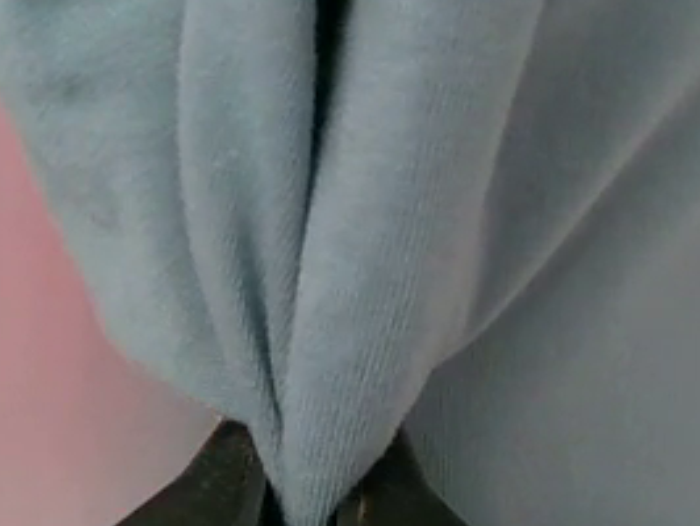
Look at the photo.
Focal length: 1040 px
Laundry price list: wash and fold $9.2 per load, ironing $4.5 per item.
Could you estimate how far the blue-grey t-shirt located at (590, 140) is from the camera? In millimetres, please.
=> 153 mm
Of point (288, 43) and point (569, 335), which lies nearer to the camera?
=> Point (288, 43)
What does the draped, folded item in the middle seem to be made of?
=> It seems to be made of a soft knitted fabric, perhaps cotton.
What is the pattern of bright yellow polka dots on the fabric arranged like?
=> There are no polka dots; it's plain.
Point (588, 456) or point (59, 445), farther from camera?
=> Point (59, 445)
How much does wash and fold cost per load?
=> Wash and fold costs $9.2 per load.
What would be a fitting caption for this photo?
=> A gripper pinches a piece of cloth, gathering it into deep folds.
What's the distance between the blue-grey t-shirt located at (590, 140) and point (59, 445)? In millimetres, please.
=> 312 mm
